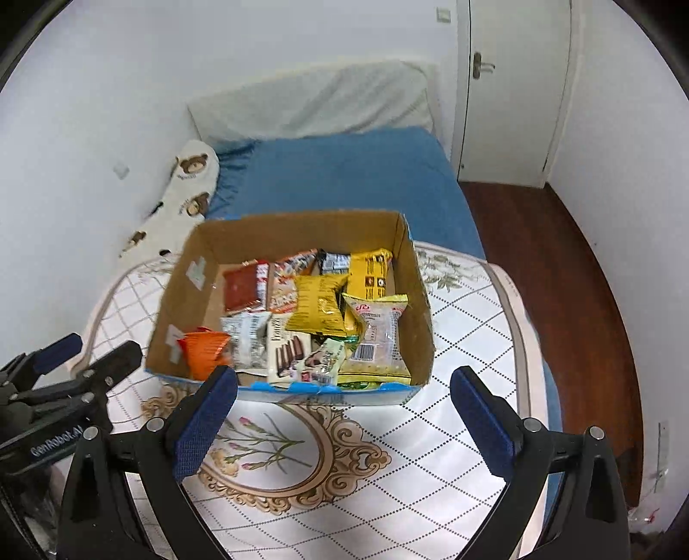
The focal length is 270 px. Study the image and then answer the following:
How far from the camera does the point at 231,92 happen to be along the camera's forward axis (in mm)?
1122

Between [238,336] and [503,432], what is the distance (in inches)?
13.07

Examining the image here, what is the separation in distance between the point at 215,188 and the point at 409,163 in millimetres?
963

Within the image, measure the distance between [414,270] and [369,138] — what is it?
1.24 meters

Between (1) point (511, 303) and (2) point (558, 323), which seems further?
(2) point (558, 323)

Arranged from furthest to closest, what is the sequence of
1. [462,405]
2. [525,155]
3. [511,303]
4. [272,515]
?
[525,155], [511,303], [272,515], [462,405]

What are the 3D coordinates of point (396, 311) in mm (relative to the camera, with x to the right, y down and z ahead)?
(62, 23, 311)

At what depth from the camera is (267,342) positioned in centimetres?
34.2

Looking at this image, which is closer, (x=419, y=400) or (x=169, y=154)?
(x=419, y=400)

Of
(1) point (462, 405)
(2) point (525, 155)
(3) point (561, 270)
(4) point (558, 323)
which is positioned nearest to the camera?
(1) point (462, 405)

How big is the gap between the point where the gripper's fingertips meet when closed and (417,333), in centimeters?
19.0

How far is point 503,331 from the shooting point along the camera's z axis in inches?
13.65

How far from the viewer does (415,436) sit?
11.66 inches

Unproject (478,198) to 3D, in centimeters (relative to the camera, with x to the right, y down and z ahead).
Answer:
(90.1, -62.4, 154.9)

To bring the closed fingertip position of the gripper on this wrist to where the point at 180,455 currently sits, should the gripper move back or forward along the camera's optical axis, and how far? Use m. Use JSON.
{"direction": "back", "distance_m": 0.070}

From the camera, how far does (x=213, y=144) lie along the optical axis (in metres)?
1.37

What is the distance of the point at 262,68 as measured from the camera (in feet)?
3.39

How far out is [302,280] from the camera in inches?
13.76

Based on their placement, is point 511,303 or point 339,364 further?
point 511,303

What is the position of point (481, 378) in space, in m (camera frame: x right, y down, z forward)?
(0.188, 0.118, 0.317)

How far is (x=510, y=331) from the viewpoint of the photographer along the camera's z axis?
1.135 feet

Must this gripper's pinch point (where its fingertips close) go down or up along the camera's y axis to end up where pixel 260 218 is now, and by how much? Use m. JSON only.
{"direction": "up", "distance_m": 0.143}

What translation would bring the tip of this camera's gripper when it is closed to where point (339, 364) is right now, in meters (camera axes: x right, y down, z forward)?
(-0.007, 0.047, 0.170)

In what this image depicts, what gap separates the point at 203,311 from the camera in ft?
1.30

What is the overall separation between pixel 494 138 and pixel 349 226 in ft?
5.41

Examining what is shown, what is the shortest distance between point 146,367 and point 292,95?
4.907 feet

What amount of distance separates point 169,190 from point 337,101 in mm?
1007
